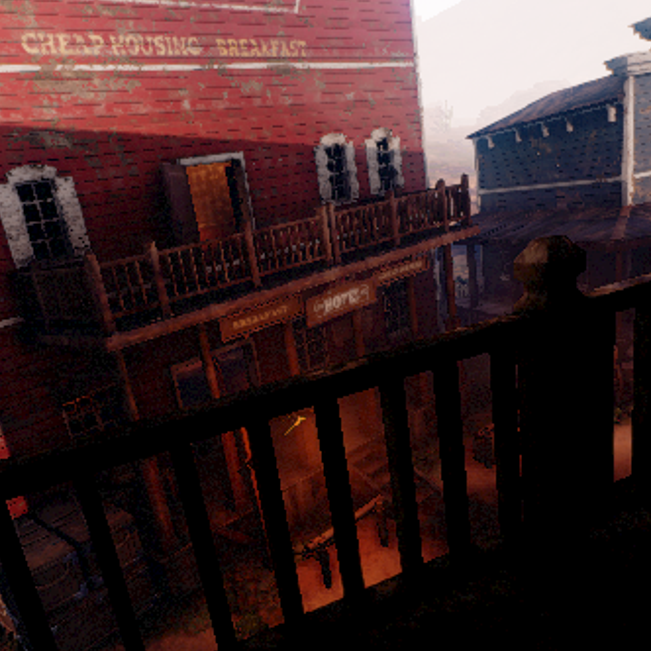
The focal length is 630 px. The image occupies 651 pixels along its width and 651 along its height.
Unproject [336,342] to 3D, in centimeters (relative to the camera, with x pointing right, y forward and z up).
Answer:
(25, 1715, -54)

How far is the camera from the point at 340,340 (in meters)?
17.3

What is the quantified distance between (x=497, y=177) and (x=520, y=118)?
7.50ft

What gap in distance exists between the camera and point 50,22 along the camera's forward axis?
453 inches

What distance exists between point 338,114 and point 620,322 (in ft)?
30.9

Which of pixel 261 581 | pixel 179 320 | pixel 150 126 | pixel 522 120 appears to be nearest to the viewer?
pixel 179 320

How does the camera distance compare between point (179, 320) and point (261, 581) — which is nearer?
point (179, 320)

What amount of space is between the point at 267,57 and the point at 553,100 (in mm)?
12427

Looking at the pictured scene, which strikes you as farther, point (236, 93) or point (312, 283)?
point (236, 93)

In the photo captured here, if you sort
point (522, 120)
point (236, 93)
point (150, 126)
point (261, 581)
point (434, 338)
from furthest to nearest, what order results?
point (522, 120) → point (236, 93) → point (150, 126) → point (261, 581) → point (434, 338)

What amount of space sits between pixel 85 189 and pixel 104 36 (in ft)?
9.19

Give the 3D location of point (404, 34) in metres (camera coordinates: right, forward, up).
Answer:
(2.06, 18.91, 7.75)

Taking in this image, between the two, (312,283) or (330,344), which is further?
(330,344)

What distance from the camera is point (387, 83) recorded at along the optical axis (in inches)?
725

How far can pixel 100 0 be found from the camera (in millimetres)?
12213

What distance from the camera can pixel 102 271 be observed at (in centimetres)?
1215

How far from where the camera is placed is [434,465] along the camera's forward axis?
13927mm

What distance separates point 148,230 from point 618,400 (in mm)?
11608

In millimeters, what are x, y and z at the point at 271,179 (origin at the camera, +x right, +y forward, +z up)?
(-1322, 15370, 3305)

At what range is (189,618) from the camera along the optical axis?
9441 millimetres

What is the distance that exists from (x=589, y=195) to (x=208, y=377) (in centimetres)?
1522

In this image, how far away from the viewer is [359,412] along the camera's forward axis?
46.1ft

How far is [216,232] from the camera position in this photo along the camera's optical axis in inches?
689
